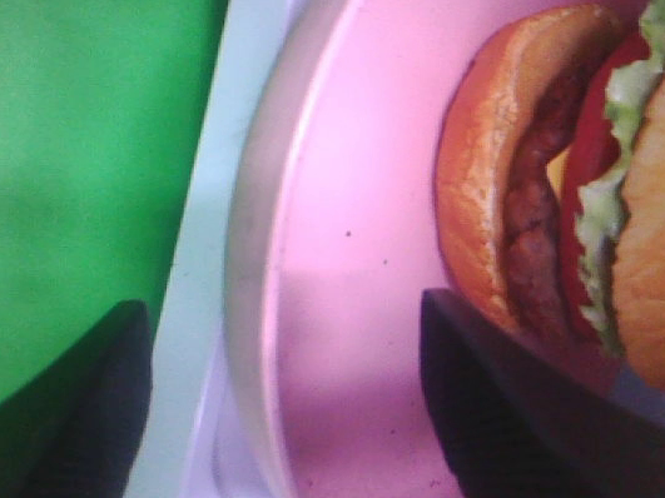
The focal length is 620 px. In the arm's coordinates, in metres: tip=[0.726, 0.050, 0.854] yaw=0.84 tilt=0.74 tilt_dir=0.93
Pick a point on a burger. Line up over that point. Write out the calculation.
Burger: pixel (530, 185)
Where the gripper would land: (82, 220)
Offset right in the image ≈ 0.100 m
Offset up in the image ≈ 0.009 m
Image right, in the arm's axes = (cos(yaw), sin(yaw)) = (cos(0.84), sin(0.84)) = (0.667, 0.745)
Image up, in the arm's axes = (-sin(yaw), cos(yaw)) = (-0.745, 0.667)
Move = offset right × image right + offset up × image up = 0.100 × (0.667, 0.745) + 0.009 × (-0.745, 0.667) = (0.060, 0.081) m
New position = tip + move = (0.726, 0.050) + (0.060, 0.081) = (0.786, 0.131) m
Distance to move = √(0.060² + 0.081²) = 0.101 m
Already lined up (within 0.02 m)? 0.101 ≥ 0.02, so no
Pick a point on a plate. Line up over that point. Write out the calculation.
Plate: pixel (367, 212)
Where the gripper would land: (82, 220)
Offset right in the image ≈ 0.066 m
Offset up in the image ≈ 0.000 m
Image right, in the arm's axes = (cos(yaw), sin(yaw)) = (cos(0.84), sin(0.84)) = (0.667, 0.745)
Image up, in the arm's axes = (-sin(yaw), cos(yaw)) = (-0.745, 0.667)
Move = offset right × image right + offset up × image up = 0.066 × (0.667, 0.745) + 0.000 × (-0.745, 0.667) = (0.044, 0.049) m
New position = tip + move = (0.726, 0.050) + (0.044, 0.049) = (0.770, 0.099) m
Distance to move = √(0.044² + 0.049²) = 0.066 m
Already lined up (within 0.02 m)? 0.066 ≥ 0.02, so no
